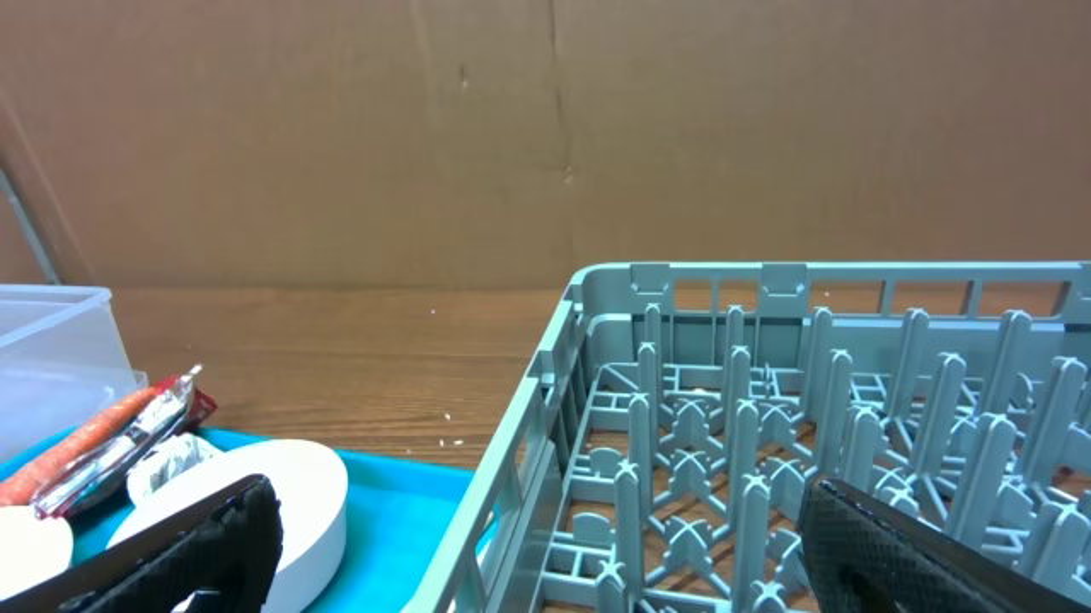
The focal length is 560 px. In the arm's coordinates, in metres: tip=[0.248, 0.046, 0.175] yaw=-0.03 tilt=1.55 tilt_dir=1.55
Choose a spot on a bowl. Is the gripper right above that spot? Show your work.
Bowl: pixel (311, 491)
Where the gripper would land: below the picture
Gap right in the picture ~ -0.142 m
Gap up in the picture ~ 0.157 m
Picture right, in the arm's axes = (cos(yaw), sin(yaw)) = (cos(-0.03), sin(-0.03)) = (1.000, -0.030)
Picture up, in the arm's axes = (-sin(yaw), cos(yaw)) = (0.030, 1.000)
Move = gap right * picture right + gap up * picture up = -0.142 * (1.000, -0.030) + 0.157 * (0.030, 1.000) = (-0.137, 0.161) m
Target = tip + move = (0.248, 0.046) + (-0.137, 0.161) = (0.111, 0.207) m
Distance to move = sqrt((-0.137)**2 + 0.161**2) = 0.211 m
Lined up (within 0.02 m)? 0.211 >= 0.02, so no
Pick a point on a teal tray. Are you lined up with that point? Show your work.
Teal tray: pixel (409, 509)
Where the gripper would land: below the picture
Gap right in the picture ~ -0.103 m
Gap up in the picture ~ 0.185 m
Picture right, in the arm's axes = (cos(yaw), sin(yaw)) = (cos(-0.03), sin(-0.03)) = (1.000, -0.030)
Picture up, in the arm's axes = (-sin(yaw), cos(yaw)) = (0.030, 1.000)
Move = gap right * picture right + gap up * picture up = -0.103 * (1.000, -0.030) + 0.185 * (0.030, 1.000) = (-0.097, 0.188) m
Target = tip + move = (0.248, 0.046) + (-0.097, 0.188) = (0.151, 0.234) m
Distance to move = sqrt((-0.097)**2 + 0.188**2) = 0.212 m
Lined up (within 0.02 m)? 0.212 >= 0.02, so no
